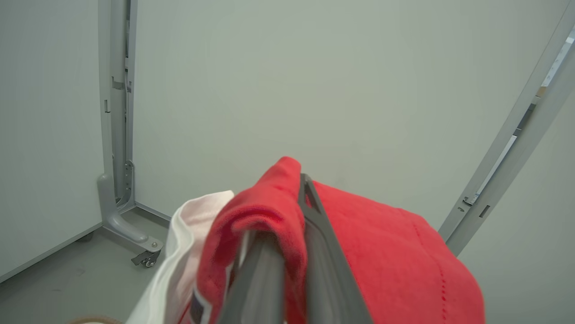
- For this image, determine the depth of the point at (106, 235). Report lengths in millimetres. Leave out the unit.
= 738
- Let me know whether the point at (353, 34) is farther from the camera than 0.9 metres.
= no
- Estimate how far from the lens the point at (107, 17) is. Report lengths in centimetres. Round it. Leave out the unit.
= 49
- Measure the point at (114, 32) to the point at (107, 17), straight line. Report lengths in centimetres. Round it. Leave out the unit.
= 5
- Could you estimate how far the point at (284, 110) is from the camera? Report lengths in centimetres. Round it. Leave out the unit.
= 57
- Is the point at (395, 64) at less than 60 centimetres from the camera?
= yes
